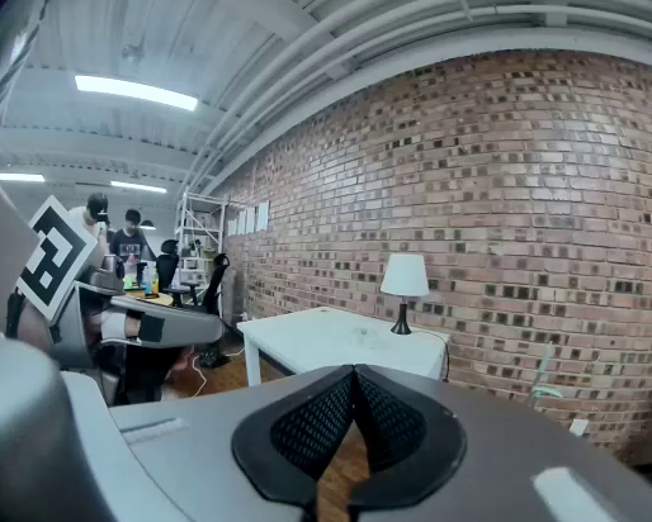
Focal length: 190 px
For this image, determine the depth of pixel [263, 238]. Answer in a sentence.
I'd estimate 1.77 m.
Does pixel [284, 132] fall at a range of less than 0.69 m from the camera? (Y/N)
N
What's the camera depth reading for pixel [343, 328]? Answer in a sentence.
Pixel [343, 328] sits about 0.81 m away.
